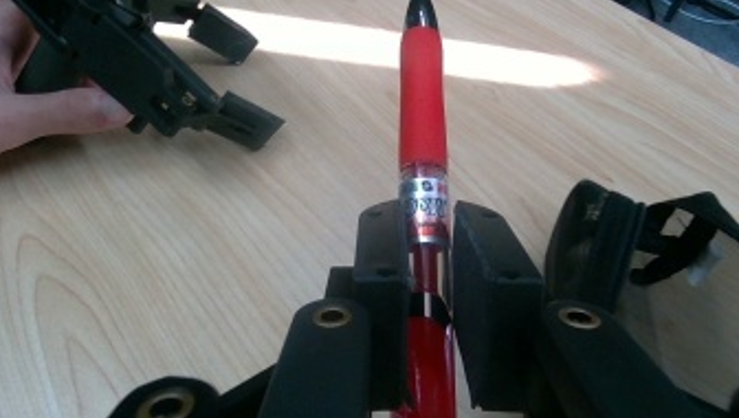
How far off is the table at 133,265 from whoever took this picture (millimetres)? 233
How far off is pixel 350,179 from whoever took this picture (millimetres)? 276
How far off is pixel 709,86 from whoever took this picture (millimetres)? 352
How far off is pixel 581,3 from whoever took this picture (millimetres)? 419
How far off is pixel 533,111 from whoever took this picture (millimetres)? 323
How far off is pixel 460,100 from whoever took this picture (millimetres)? 326
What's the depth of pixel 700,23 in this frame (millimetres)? 1600
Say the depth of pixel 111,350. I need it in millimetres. 207
